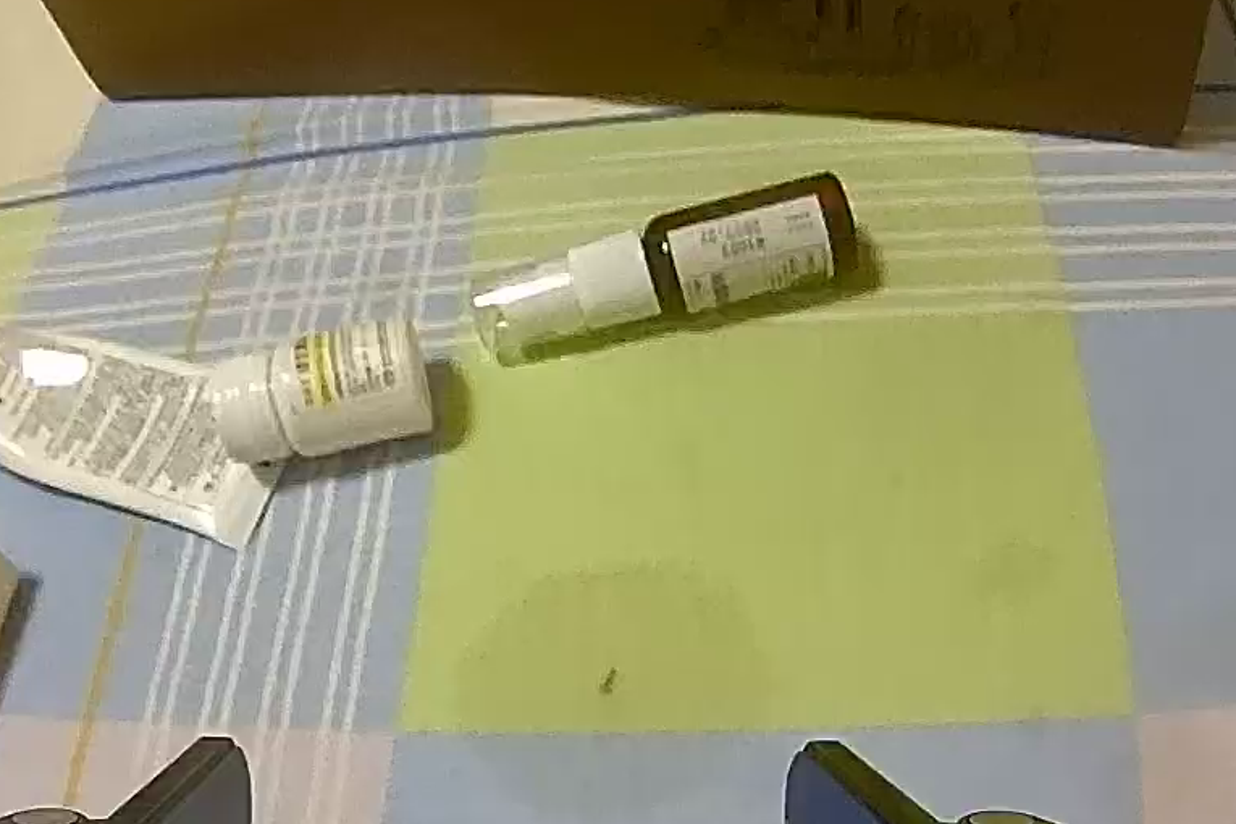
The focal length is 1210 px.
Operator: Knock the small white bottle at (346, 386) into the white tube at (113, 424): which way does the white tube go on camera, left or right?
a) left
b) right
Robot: a)
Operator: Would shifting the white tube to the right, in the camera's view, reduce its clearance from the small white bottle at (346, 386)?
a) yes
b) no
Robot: a)
